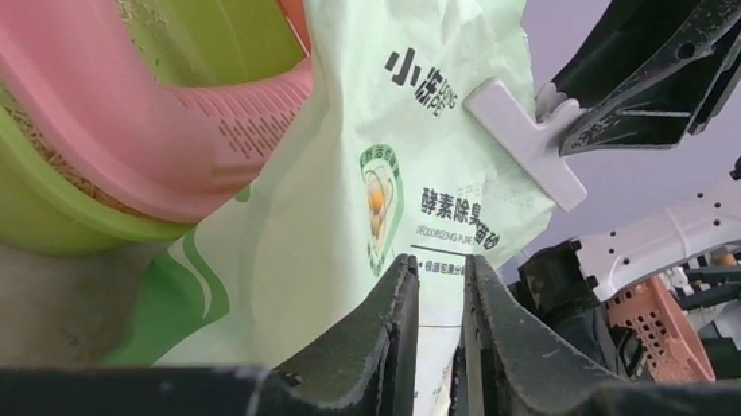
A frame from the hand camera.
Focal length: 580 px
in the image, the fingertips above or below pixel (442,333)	above
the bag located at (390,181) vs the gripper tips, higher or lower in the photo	higher
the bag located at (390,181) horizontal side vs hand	left
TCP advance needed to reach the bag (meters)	0.062
